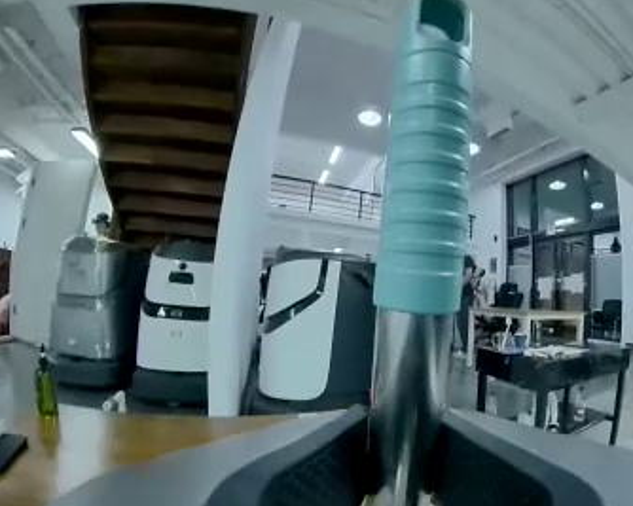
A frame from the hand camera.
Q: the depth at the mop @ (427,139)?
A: 7 cm
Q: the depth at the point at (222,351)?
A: 125 cm
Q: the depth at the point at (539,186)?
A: 601 cm
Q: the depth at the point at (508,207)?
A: 688 cm
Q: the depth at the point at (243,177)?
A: 135 cm
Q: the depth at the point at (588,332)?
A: 417 cm
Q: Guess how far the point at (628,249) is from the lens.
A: 336 cm
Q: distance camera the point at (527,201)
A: 635 cm
